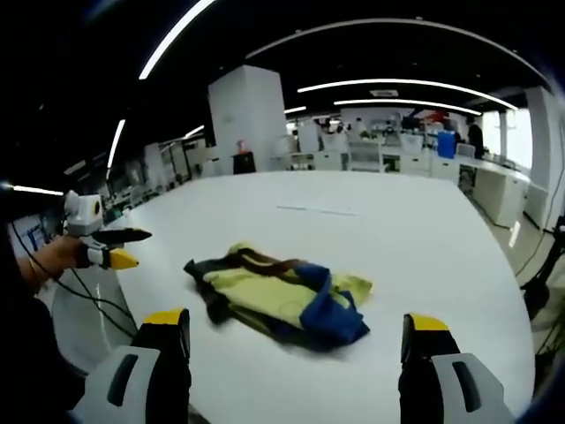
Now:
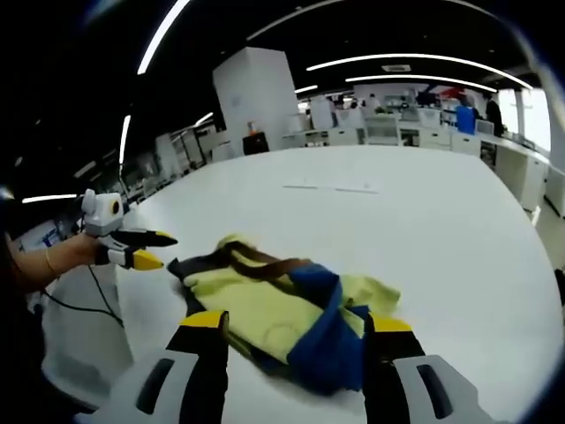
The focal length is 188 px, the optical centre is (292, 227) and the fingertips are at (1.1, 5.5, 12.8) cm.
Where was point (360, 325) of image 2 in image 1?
[344, 303]
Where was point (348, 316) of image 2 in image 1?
[336, 297]
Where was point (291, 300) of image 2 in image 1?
[295, 287]
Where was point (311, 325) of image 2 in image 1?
[310, 302]
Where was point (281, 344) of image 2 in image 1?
[292, 313]
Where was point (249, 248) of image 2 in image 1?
[256, 253]
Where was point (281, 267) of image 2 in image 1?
[285, 265]
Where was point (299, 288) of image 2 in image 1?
[302, 279]
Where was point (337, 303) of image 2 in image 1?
[328, 288]
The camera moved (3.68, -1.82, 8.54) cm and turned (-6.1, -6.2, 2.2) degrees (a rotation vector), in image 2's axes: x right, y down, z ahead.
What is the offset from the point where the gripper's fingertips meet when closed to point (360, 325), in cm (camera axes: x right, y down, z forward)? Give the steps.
In image 1: (344, 303)
Lens distortion: too large to triangulate
Depth by eye ~ 15.8 cm
Right of the camera ~ 6.7 cm
Down from the camera ~ 9.6 cm
Offset = (right, down, depth) - fingertips = (6.7, 9.6, 15.8) - (1.1, 5.5, 12.8) = (5.6, 4.1, 3.0) cm
Would closing now pinch that exact spot? no
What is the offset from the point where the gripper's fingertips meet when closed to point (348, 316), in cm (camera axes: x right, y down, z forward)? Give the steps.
In image 1: (336, 297)
Lens distortion: too large to triangulate
Depth by eye ~ 16.5 cm
Right of the camera ~ 5.5 cm
Down from the camera ~ 8.8 cm
Offset = (right, down, depth) - fingertips = (5.5, 8.8, 16.5) - (1.1, 5.5, 12.8) = (4.4, 3.3, 3.7) cm
Would closing now pinch that exact spot? no
